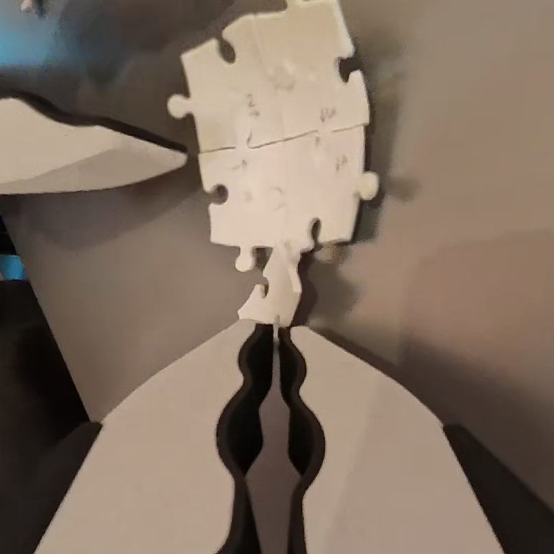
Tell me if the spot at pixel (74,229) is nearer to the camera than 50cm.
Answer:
yes
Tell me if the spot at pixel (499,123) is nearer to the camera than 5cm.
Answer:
no
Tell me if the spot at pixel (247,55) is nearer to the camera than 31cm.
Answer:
yes
